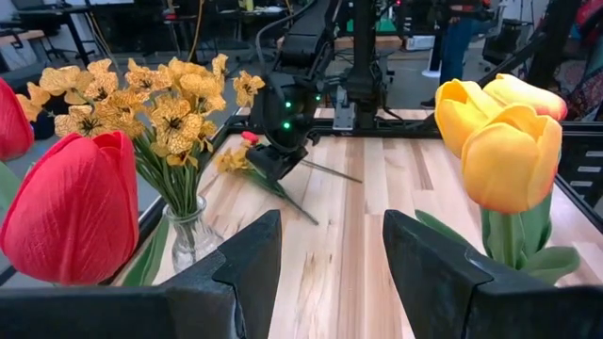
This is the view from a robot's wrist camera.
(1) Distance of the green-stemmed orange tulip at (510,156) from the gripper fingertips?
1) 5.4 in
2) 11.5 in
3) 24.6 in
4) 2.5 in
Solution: 4
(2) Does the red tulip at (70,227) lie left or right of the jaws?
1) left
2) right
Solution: 1
